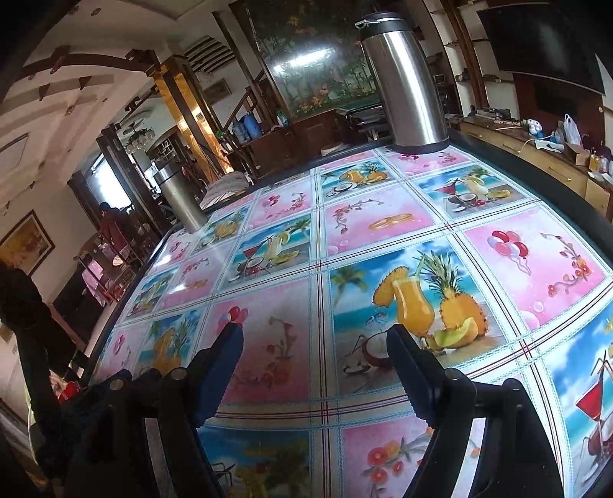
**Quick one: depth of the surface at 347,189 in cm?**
Its depth is about 37.8 centimetres.

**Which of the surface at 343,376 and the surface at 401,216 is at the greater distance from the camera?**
The surface at 401,216 is farther.

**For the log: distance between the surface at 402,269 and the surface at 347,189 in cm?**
About 21.7 centimetres, straight-line.

